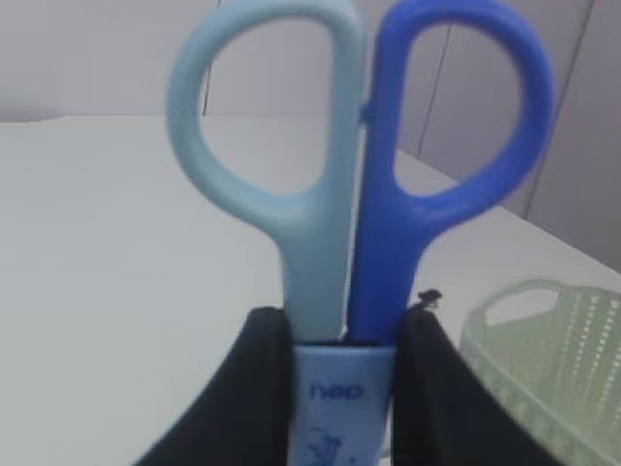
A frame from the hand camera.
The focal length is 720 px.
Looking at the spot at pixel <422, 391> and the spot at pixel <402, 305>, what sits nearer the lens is the spot at pixel <422, 391>.
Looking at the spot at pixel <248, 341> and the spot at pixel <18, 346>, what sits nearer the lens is the spot at pixel <248, 341>.
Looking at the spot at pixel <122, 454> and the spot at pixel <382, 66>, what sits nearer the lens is the spot at pixel <382, 66>.
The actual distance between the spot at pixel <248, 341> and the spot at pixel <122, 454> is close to 12.0 inches.
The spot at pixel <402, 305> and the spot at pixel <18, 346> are 15.2 inches apart.
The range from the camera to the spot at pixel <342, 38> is 3.9 inches.
